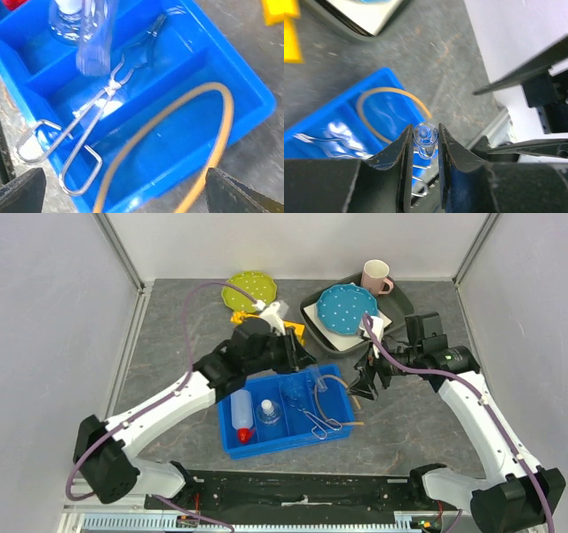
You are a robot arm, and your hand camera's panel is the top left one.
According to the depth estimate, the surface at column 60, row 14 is 35.0 centimeters from the camera.
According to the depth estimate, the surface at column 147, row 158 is 36.0 centimeters from the camera.
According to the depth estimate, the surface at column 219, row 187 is 12.6 centimeters from the camera.
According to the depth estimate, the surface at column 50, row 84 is 37.0 centimeters from the camera.
